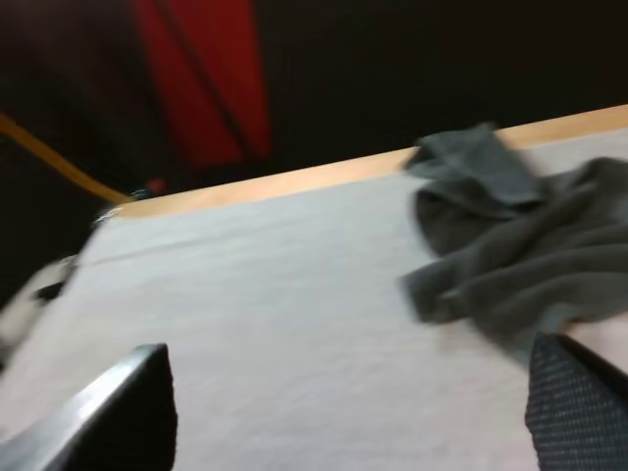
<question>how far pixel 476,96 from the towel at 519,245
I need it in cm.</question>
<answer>Roughly 69.0 cm.</answer>
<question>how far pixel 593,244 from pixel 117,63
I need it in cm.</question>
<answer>Roughly 108.2 cm.</answer>
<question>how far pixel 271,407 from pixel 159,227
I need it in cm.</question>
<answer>Roughly 40.6 cm.</answer>
